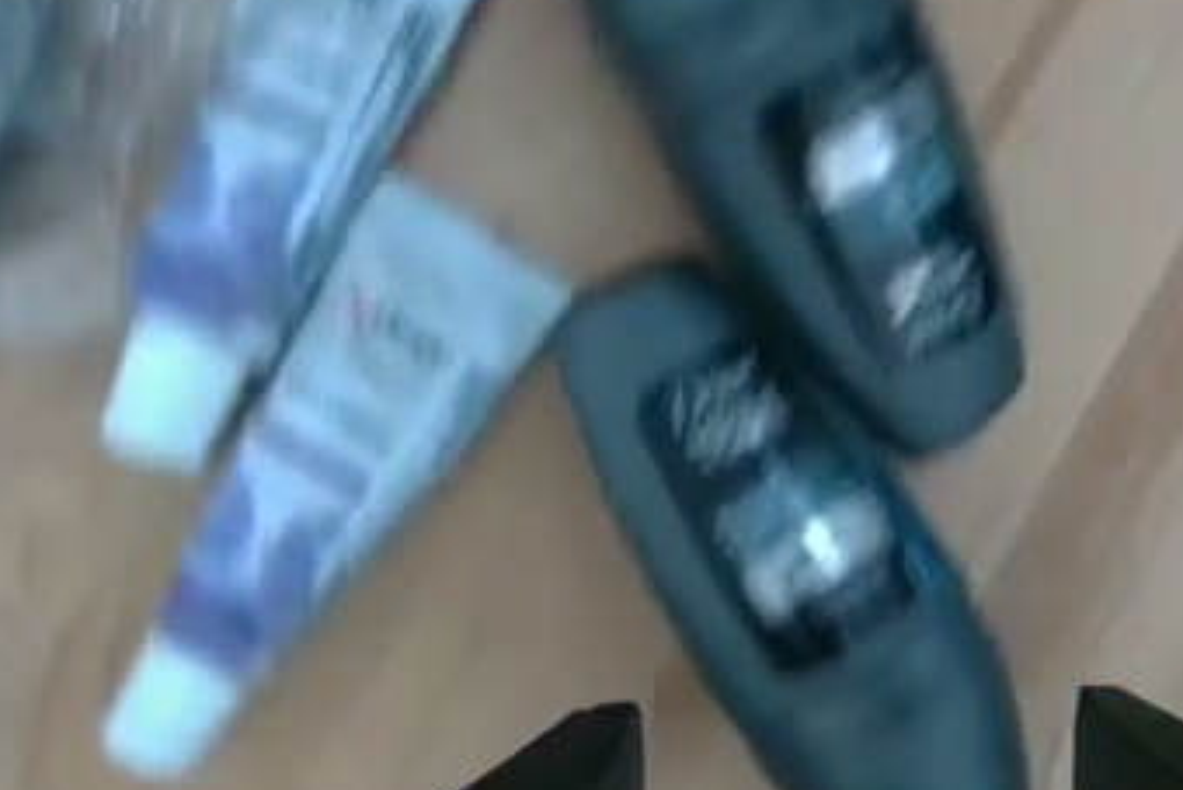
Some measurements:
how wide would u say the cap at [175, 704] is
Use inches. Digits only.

0.6

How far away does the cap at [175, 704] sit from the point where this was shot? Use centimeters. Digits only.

17.1

